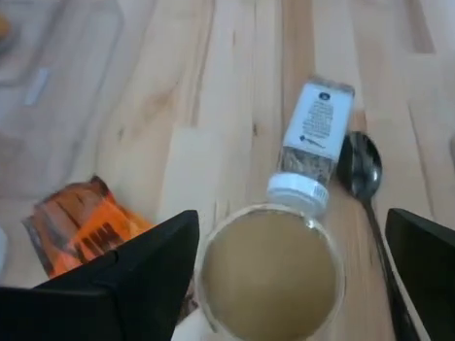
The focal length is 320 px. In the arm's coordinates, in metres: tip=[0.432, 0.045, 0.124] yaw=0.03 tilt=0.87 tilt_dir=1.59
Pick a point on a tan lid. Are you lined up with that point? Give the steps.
Tan lid: at (267, 274)
Going straight down, the gripper lands at: (293, 243)
Error right in the picture: about -0.011 m
Error up in the picture: about -0.013 m
Picture right, in the arm's axes = (cos(yaw), sin(yaw)) = (cos(0.03), sin(0.03)) = (1.000, 0.030)
Picture up, in the arm's axes = (-sin(yaw), cos(yaw)) = (-0.030, 1.000)
Move = error right * picture right + error up * picture up = -0.011 * (1.000, 0.030) + (-0.013) * (-0.030, 1.000) = (-0.011, -0.013) m
Target = tip + move = (0.432, 0.045) + (-0.011, -0.013) = (0.421, 0.032) m
Length of the move = sqrt((-0.011)^2 + (-0.013)^2) = 0.017 m
Lined up (within 0.02 m)? 0.017 < 0.02, so yes
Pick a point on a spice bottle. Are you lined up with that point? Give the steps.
Spice bottle: at (313, 125)
Going straight down, the gripper lands at: (293, 243)
Error right in the picture: about 0.023 m
Error up in the picture: about 0.107 m
Picture right, in the arm's axes = (cos(yaw), sin(yaw)) = (cos(0.03), sin(0.03)) = (1.000, 0.030)
Picture up, in the arm's axes = (-sin(yaw), cos(yaw)) = (-0.030, 1.000)
Move = error right * picture right + error up * picture up = 0.023 * (1.000, 0.030) + 0.107 * (-0.030, 1.000) = (0.020, 0.108) m
Target = tip + move = (0.432, 0.045) + (0.020, 0.108) = (0.452, 0.153) m
Length of the move = sqrt(0.020^2 + 0.108^2) = 0.110 m
Lined up (within 0.02 m)? 0.110 >= 0.02, so no
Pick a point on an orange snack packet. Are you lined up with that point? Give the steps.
Orange snack packet: at (81, 227)
Going straight down, the gripper lands at: (293, 243)
Error right in the picture: about -0.138 m
Error up in the picture: about 0.033 m
Picture right, in the arm's axes = (cos(yaw), sin(yaw)) = (cos(0.03), sin(0.03)) = (1.000, 0.030)
Picture up, in the arm's axes = (-sin(yaw), cos(yaw)) = (-0.030, 1.000)
Move = error right * picture right + error up * picture up = -0.138 * (1.000, 0.030) + 0.033 * (-0.030, 1.000) = (-0.139, 0.029) m
Target = tip + move = (0.432, 0.045) + (-0.139, 0.029) = (0.293, 0.074) m
Length of the move = sqrt((-0.139)^2 + 0.029^2) = 0.142 m
Lined up (within 0.02 m)? 0.142 >= 0.02, so no
